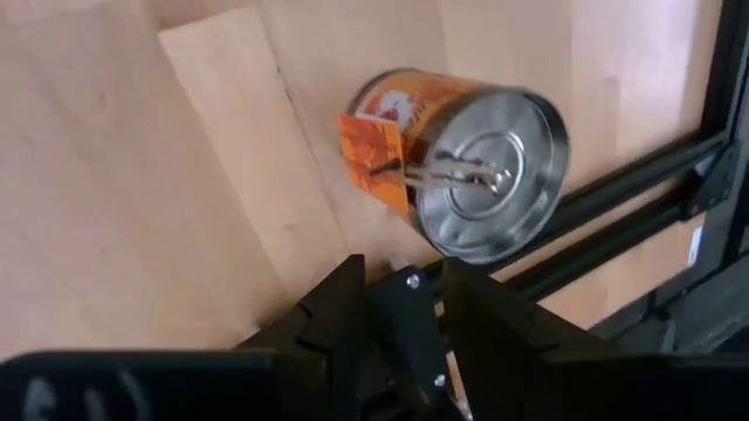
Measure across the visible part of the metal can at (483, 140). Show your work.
Real size ~ 6.6 cm
Opposite edges: (410, 184), (550, 102)
Size in pixels = sqrt((550 - 410)**2 + (184 - 102)**2) = 162 px
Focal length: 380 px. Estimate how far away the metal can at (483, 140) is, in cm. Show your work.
Distance from the camera = focal length * real size / size in pixels = 380 * 6.6 / 162 = 15.5 cm
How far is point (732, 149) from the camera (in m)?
0.335
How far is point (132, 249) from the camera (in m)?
0.195
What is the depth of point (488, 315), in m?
0.075
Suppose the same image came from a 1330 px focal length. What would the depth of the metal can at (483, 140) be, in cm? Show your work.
Distance from the camera = focal length * real size / size in pixels = 1330 * 6.6 / 162 = 54.2 cm
